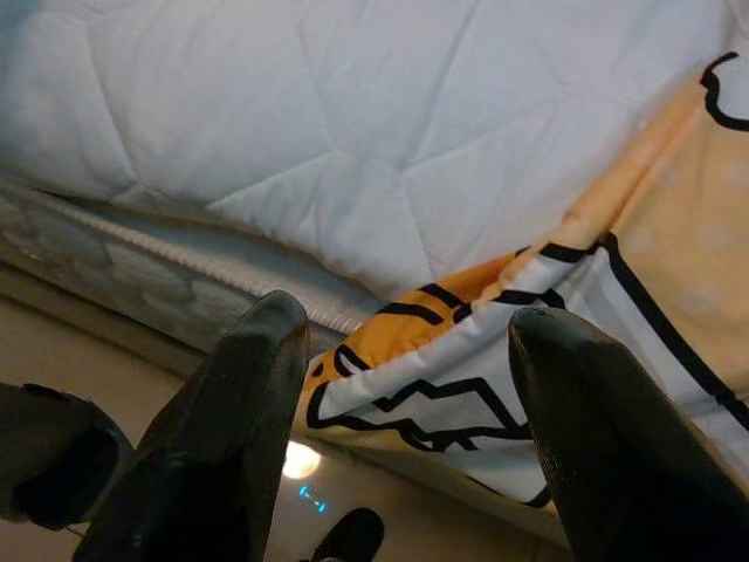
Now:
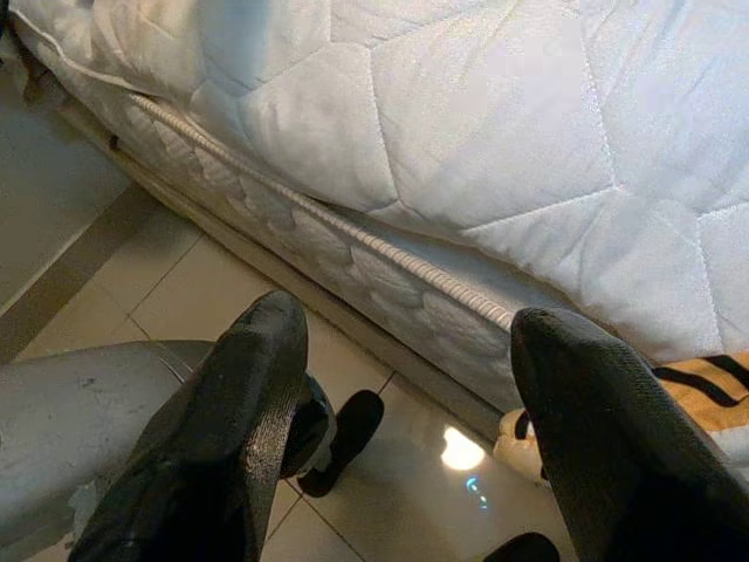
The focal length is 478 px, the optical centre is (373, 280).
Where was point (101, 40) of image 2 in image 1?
out of view
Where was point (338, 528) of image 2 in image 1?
out of view
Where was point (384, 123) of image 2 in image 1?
[110, 99]
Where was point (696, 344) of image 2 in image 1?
[414, 279]
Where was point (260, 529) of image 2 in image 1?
on the gripper
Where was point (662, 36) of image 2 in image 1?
[357, 20]
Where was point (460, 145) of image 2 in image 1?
[192, 119]
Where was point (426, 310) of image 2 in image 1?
[199, 301]
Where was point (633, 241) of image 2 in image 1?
[355, 197]
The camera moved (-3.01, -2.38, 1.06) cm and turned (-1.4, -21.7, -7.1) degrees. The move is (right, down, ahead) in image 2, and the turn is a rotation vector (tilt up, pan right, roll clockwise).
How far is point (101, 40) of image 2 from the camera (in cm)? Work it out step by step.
In image 1: out of view, so can't triangulate
Depth by eye ≈ 43.0 cm
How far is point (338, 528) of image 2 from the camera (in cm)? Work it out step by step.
In image 1: out of view, so can't triangulate
Depth by eye ≈ 73.9 cm
